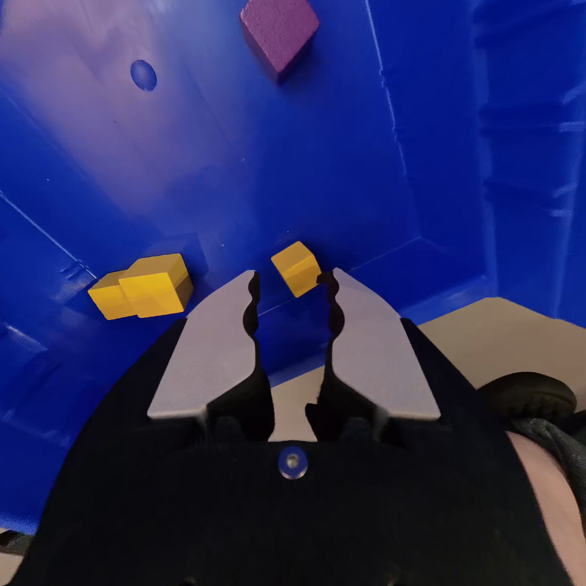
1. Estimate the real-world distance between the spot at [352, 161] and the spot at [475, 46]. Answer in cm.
6.1
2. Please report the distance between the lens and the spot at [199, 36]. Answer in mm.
98
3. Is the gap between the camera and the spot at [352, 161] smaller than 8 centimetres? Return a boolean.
False
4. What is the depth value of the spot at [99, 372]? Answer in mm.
130
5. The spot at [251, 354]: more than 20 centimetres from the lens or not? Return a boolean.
False
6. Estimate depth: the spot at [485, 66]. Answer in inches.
2.8
